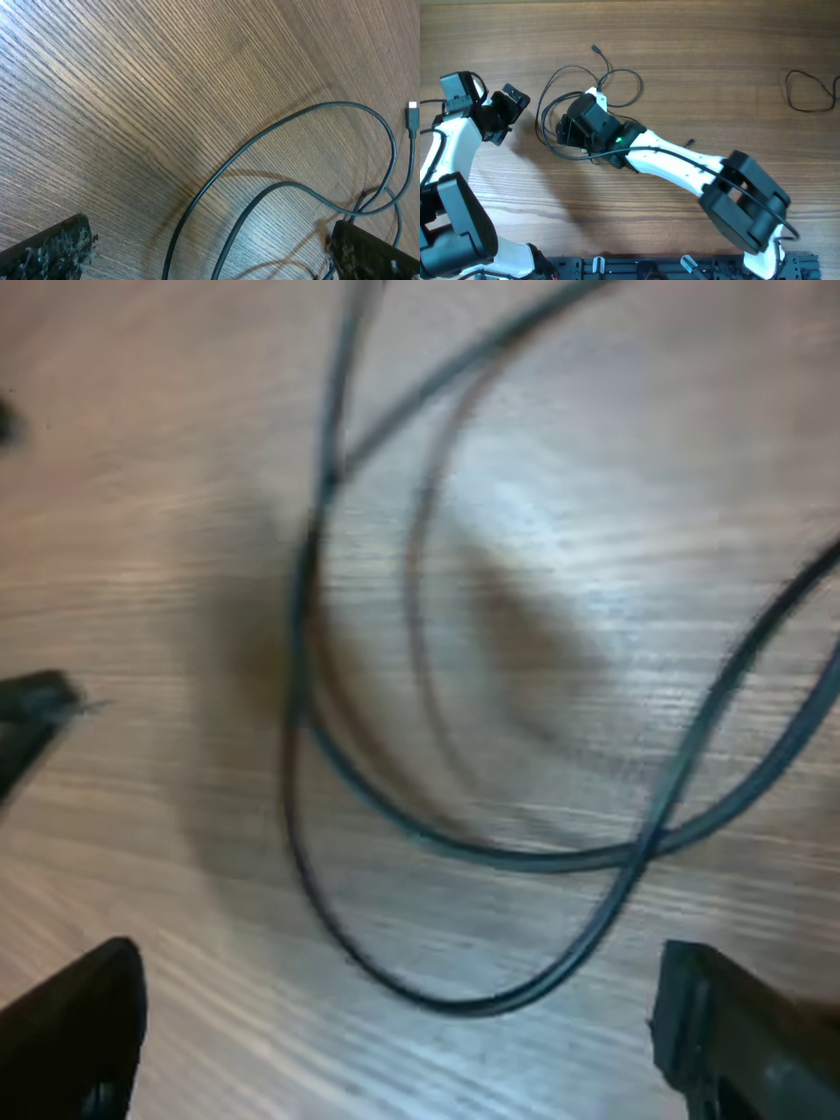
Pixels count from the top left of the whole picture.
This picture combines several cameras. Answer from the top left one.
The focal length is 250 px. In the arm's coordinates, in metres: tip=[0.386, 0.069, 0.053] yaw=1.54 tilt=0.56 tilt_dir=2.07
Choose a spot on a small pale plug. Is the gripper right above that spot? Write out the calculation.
Small pale plug: at (412, 105)
Going straight down, the gripper lands at: (160, 178)
Error right in the picture ~ 0.287 m
Error up in the picture ~ 0.042 m
Picture right, in the arm's axes = (cos(yaw), sin(yaw)) = (cos(1.54), sin(1.54)) = (0.031, 1.000)
Picture up, in the arm's axes = (-sin(yaw), cos(yaw)) = (-1.000, 0.031)
Move = error right * picture right + error up * picture up = 0.287 * (0.031, 1.000) + 0.042 * (-1.000, 0.031) = (-0.033, 0.288) m
Target = tip + move = (0.386, 0.069) + (-0.033, 0.288) = (0.353, 0.357) m
Distance to move = sqrt((-0.033)**2 + 0.288**2) = 0.290 m
Lined up (within 0.02 m)? 0.290 >= 0.02, so no
